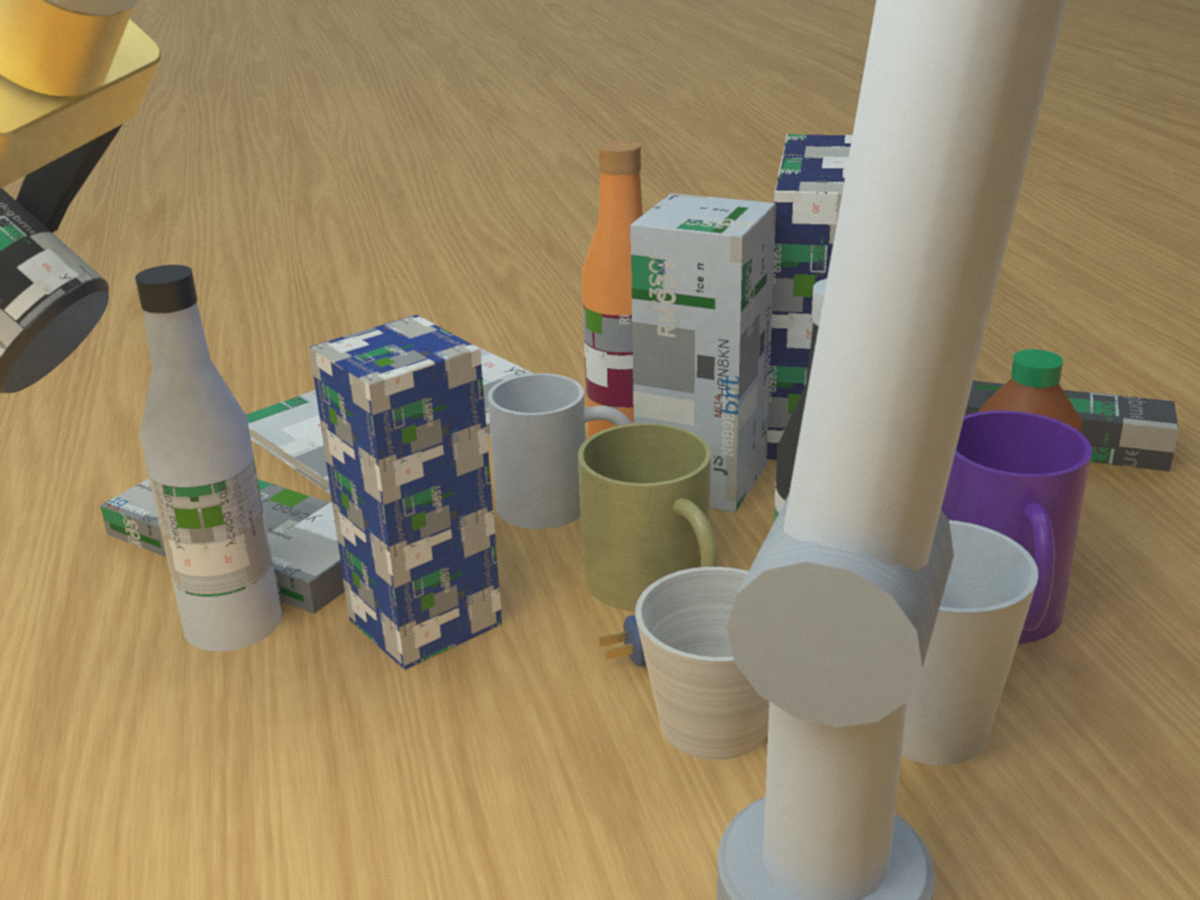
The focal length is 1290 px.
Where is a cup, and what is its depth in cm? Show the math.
Position in the image: (696, 686)
Edge pixels: (688, 569), (719, 759)
Apparent size = √((719 - 688)² + (759 - 569)²) = 193 px
Real size ≈ 10.3 cm
Distance from the camera = focal length × real size / apparent size = 1290 × 10.3 / 193 = 68.8 cm
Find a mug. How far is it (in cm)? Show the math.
Position in the image: (540, 447)
Edge pixels: (500, 516), (574, 381)
Apparent size = √((574 - 500)² + (516 - 381)²) = 154 px
Real size ≈ 10.8 cm
Distance from the camera = focal length × real size / apparent size = 1290 × 10.8 / 154 = 90.5 cm
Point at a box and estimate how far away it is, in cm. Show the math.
Position in the image: (410, 485)
Edge pixels: (390, 322), (439, 653)
Apparent size = √((439 - 390)² + (653 - 322)²) = 335 px
Real size ≈ 19.8 cm
Distance from the camera = focal length × real size / apparent size = 1290 × 19.8 / 335 = 76.2 cm
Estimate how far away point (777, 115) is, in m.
1.911
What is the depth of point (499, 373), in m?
1.100
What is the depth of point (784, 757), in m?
0.528
